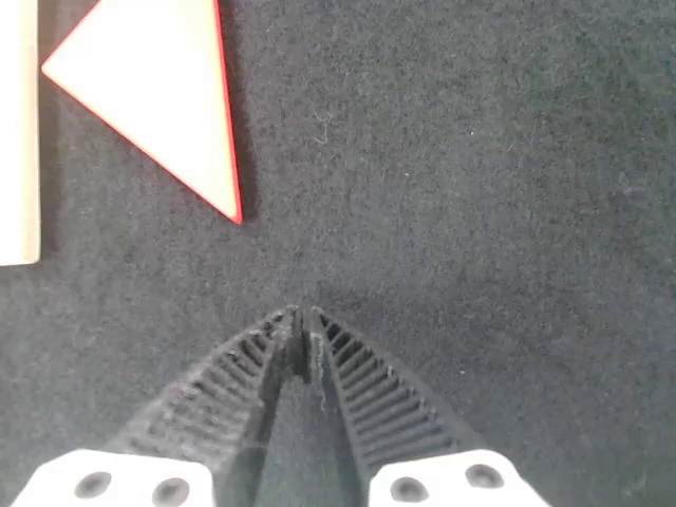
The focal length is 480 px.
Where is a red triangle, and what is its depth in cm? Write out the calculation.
Position in the image: (158, 96)
Endpoints: (138, 147), (222, 40)
Span in the image = sqrt((222 - 138)**2 + (147 - 40)**2) = 136 px
True span ~ 4.1 cm
Distance = focal length * true span / span in the image = 480 * 4.1 / 136 = 14.5 cm
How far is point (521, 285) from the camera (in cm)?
15.1
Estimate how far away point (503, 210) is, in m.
0.151
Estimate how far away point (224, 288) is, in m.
0.144
